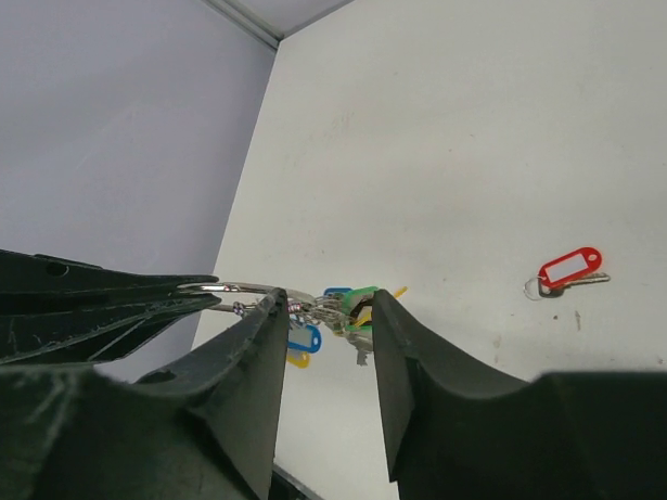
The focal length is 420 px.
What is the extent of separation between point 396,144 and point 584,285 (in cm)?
27.9

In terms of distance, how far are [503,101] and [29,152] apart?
66.8cm

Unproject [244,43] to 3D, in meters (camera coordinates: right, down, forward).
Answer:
(-0.184, -0.427, 0.870)

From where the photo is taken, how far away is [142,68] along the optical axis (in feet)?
2.43

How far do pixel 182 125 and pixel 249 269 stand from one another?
0.32 meters

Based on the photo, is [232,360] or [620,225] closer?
[232,360]

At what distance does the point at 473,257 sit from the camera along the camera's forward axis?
40.4cm

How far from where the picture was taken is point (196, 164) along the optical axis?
0.81m

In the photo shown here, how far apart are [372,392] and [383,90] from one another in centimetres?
39.1

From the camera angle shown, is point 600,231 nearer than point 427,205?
Yes

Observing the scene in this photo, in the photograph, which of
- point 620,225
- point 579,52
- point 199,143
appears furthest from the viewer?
point 199,143

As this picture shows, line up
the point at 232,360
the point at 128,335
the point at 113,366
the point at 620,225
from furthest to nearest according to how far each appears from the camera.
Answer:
the point at 113,366 → the point at 620,225 → the point at 128,335 → the point at 232,360

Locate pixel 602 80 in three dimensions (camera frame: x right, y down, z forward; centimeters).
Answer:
(23.4, -14.7, 36.3)

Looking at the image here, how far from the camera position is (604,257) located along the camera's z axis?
0.32 metres

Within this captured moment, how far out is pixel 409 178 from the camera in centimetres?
49.3

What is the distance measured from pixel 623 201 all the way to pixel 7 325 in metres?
0.40

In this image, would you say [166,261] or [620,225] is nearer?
[620,225]

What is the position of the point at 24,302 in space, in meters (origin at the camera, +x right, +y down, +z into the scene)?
(-0.146, 0.025, 0.197)

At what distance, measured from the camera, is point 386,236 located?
0.49 meters

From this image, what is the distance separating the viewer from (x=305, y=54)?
30.21 inches

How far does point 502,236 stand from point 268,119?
1.786ft

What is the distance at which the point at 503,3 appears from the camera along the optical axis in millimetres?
467

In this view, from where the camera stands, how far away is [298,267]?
596mm
